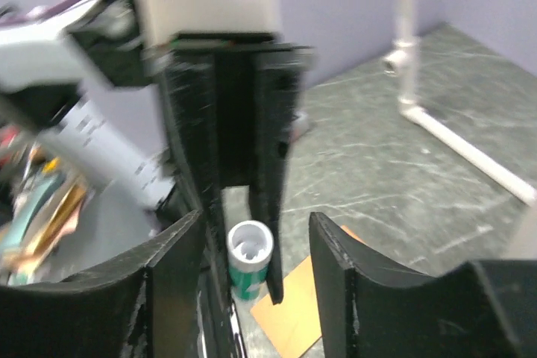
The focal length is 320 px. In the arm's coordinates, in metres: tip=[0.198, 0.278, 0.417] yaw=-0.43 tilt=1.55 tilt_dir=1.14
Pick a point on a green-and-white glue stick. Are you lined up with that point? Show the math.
Green-and-white glue stick: pixel (250, 238)
Spot straight below the gripper: (258, 218)
Gap right in the picture ≈ -0.004 m
Gap up in the picture ≈ -0.008 m
Picture right, in the arm's axes = (cos(yaw), sin(yaw)) = (cos(-0.43), sin(-0.43)) = (0.909, -0.417)
Picture up, in the arm's axes = (-sin(yaw), cos(yaw)) = (0.417, 0.909)
Move = gap right * picture right + gap up * picture up = -0.004 * (0.909, -0.417) + (-0.008) * (0.417, 0.909) = (-0.007, -0.006) m
Goal = tip + move = (0.198, 0.278) + (-0.007, -0.006) = (0.191, 0.272) m
Distance to move = sqrt((-0.007)^2 + (-0.006)^2) = 0.009 m
Lined up (within 0.02 m)? 0.009 < 0.02, so yes
